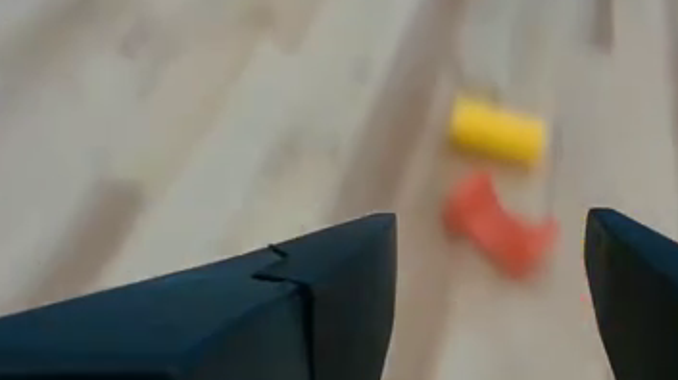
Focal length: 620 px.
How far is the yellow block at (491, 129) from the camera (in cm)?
40.5
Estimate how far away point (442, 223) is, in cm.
37.8
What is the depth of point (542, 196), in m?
0.409
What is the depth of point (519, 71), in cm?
49.4
